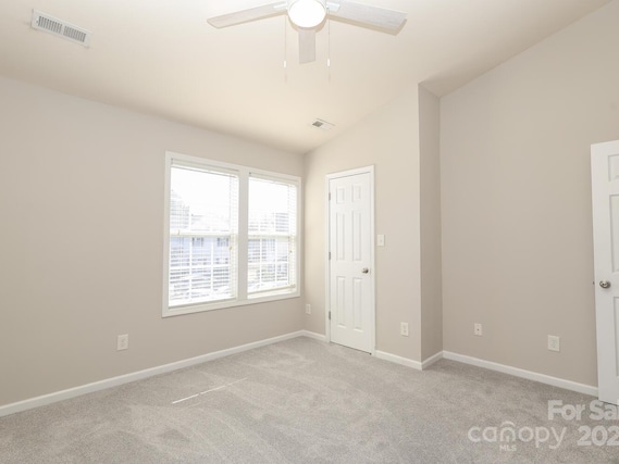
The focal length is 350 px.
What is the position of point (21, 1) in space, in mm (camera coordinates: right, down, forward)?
(-1662, -1330, 2010)

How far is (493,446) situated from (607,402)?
4.24ft

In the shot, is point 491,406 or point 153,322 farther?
point 153,322

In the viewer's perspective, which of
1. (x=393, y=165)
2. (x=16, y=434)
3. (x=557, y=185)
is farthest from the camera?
(x=393, y=165)

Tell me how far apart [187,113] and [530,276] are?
3594 mm

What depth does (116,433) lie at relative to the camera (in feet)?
7.54

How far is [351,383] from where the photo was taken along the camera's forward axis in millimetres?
3075

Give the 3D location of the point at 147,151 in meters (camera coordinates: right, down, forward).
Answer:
(-1.54, -0.76, 3.30)

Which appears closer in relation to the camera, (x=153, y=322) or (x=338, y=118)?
(x=153, y=322)

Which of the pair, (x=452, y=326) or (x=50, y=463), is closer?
(x=50, y=463)

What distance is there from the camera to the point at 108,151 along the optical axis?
307cm

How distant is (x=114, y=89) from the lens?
287cm

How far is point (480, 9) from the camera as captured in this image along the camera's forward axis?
2.61 m

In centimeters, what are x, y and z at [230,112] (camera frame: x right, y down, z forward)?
(-79, -120, 346)

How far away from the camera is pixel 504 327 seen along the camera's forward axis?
3344mm

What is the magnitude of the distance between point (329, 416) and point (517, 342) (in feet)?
6.56

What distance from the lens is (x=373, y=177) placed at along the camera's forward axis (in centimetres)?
386

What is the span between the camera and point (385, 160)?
148 inches

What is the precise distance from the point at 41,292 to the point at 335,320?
2916mm

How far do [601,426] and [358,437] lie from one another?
1.68 metres

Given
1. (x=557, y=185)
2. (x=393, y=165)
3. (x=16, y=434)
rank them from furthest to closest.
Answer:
(x=393, y=165) → (x=557, y=185) → (x=16, y=434)

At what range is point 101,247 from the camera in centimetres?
300

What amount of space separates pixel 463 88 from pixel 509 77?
0.44 meters
